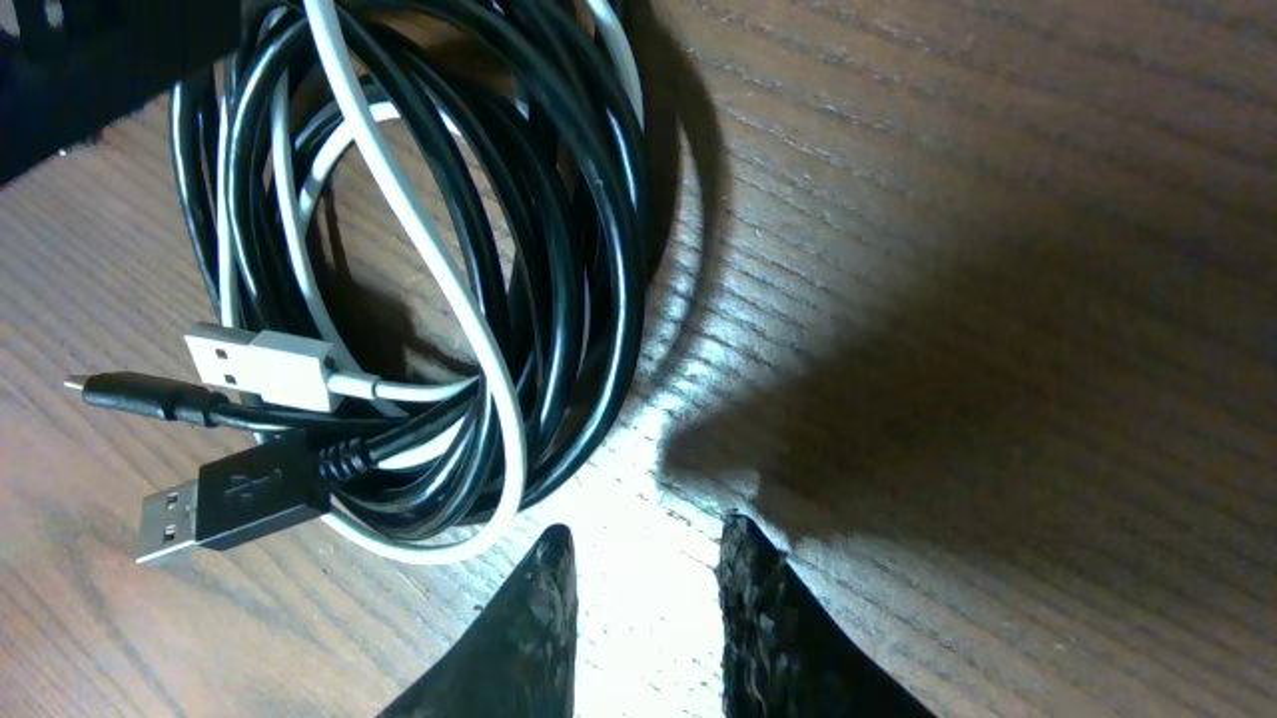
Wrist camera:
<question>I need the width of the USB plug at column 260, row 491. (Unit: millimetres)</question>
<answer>15</answer>
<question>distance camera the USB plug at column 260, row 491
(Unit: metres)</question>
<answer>0.107</answer>
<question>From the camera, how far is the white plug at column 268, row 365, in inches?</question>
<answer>4.3</answer>
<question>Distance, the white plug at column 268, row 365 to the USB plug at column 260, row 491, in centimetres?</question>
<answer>2.1</answer>
